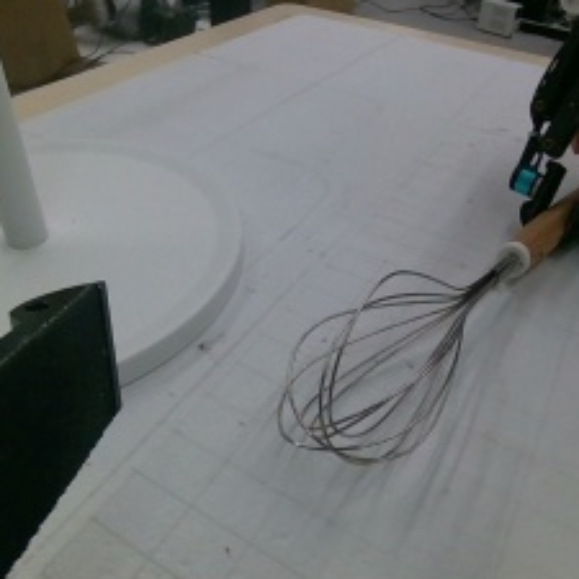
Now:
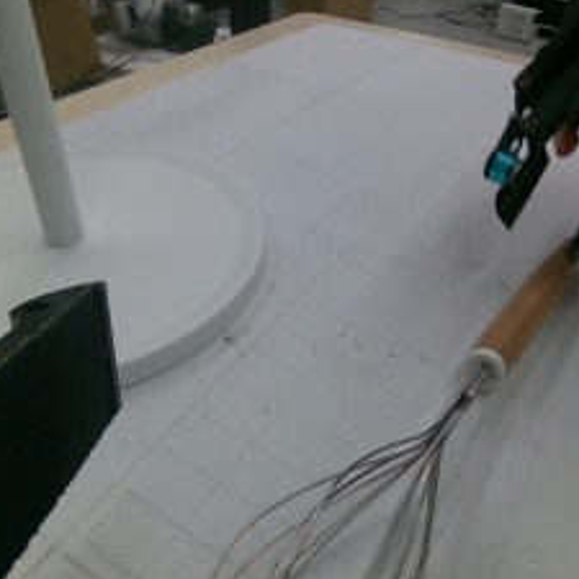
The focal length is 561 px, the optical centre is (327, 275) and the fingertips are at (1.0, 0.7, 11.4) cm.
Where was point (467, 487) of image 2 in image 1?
[456, 504]
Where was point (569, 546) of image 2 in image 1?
[566, 567]
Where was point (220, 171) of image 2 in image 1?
[194, 166]
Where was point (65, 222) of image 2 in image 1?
[27, 222]
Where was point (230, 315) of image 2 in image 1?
[204, 320]
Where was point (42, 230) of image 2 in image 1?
[2, 230]
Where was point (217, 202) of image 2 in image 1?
[191, 199]
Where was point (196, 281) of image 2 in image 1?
[169, 284]
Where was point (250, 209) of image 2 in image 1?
[226, 207]
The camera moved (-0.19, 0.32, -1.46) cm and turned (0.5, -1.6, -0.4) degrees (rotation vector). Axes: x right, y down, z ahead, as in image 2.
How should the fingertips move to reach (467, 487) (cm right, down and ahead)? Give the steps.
In image 1: (456, 504)
Lens distortion: small
With the camera's turn undone = (456, 504) rotated by (-0.5, 1.6, 0.4) degrees = (471, 512)
Parallax in y = 512 − 487 = 25 px
Pixels from centre = 512 − 275 = 237 px
Depth = (focal length × move down − pixels from centre × move ahead) / parallax = (561 × 0.32 − 237 × (-1.46)) / 25 = (179.52 − (-346.02)) / 25 = 525.54 / 25 = 21.0 cm
Right of the camera = (x − centre x) × depth / focal length = (467 − 327) × 21.0 / 561 = 5.2 cm
Down from the camera = (y − centre y) × depth / focal length = (487 − 275) × 21.0 / 561 = 7.9 cm
From the fingertips = (right, down, depth) − fingertips = (5.2, 7.9, 21.0) − (1.0, 0.7, 11.4) = (4.2, 7.2, 9.6) cm
Between the fingers? no
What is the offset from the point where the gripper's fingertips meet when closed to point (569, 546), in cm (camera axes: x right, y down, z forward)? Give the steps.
In image 1: (566, 567)
Lens distortion: small
With the camera's turn undone = (566, 567) rotated by (-0.5, 1.6, 0.4) degrees = (584, 579)
Parallax in y = 579 − 546 = 33 px
Pixels from centre = 579 − 275 = 304 px
Depth = (focal length × move down − pixels from centre × move ahead) / parallax = (561 × 0.32 − 304 × (-1.46)) / 33 = (179.52 − (-443.84)) / 33 = 623.36 / 33 = 18.9 cm
Right of the camera ≈ 8.3 cm
Down from the camera ≈ 9.2 cm
From the fingertips = (right, down, depth) − fingertips = (8.3, 9.2, 18.9) − (1.0, 0.7, 11.4) = (7.3, 8.5, 7.5) cm
Between the fingers? no
